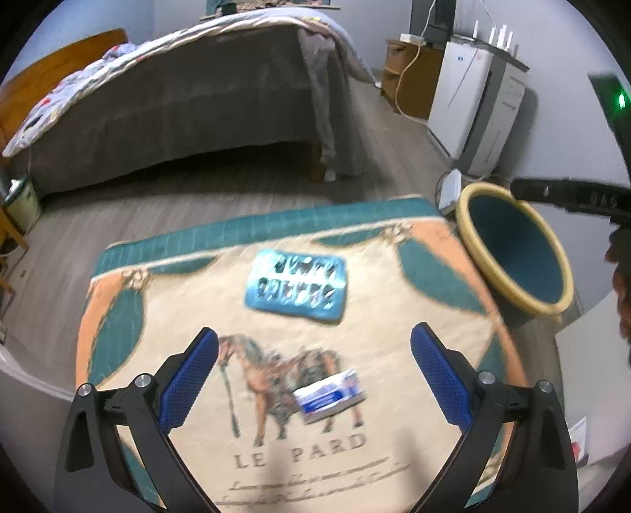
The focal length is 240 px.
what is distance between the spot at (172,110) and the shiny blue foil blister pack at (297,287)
~667 millimeters.
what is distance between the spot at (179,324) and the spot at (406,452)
~250 millimeters.
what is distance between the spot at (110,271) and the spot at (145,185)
~680 millimeters.
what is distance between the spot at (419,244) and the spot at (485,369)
~170 millimeters.
